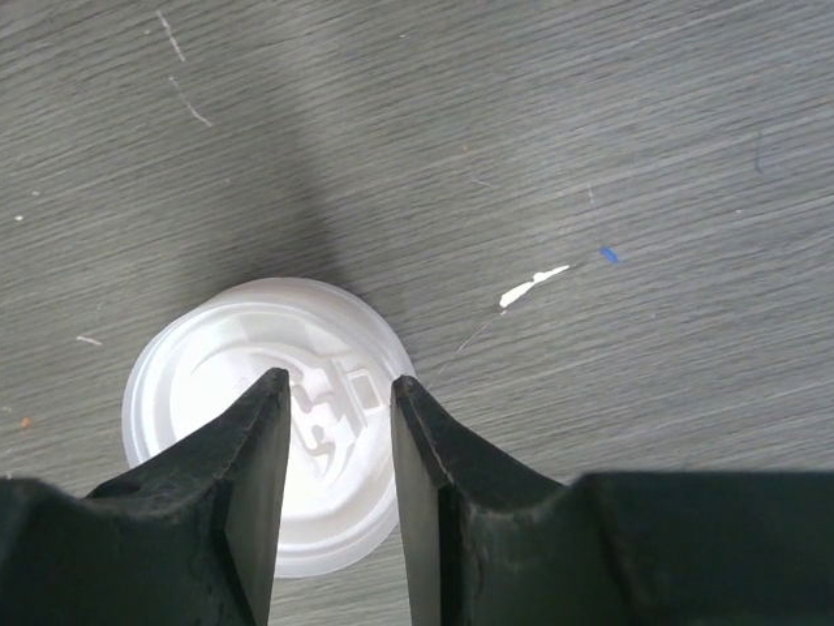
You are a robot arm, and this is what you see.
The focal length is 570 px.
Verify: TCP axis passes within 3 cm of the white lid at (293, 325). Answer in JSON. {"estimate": true}
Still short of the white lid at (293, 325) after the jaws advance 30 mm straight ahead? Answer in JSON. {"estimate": false}
